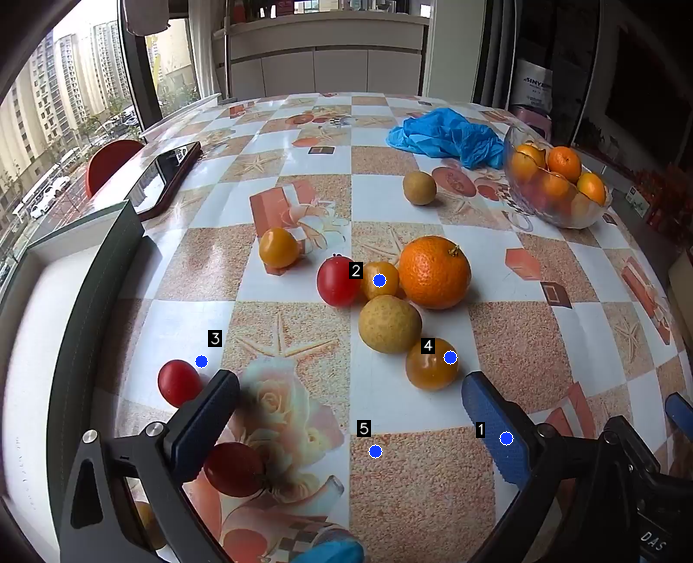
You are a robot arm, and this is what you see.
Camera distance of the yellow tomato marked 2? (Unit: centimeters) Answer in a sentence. The yellow tomato marked 2 appears at a camera distance of 12.9cm.
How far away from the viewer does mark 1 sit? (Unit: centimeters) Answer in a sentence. The distance from the camera to mark 1 comes out to 6.5cm.
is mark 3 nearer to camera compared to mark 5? No.
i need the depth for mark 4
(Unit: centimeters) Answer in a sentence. Along the camera's viewing axis, mark 4 is 10.0cm out.
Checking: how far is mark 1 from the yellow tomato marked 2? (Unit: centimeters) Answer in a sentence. The segment joining mark 1 and the yellow tomato marked 2 has a length of 9.0cm.
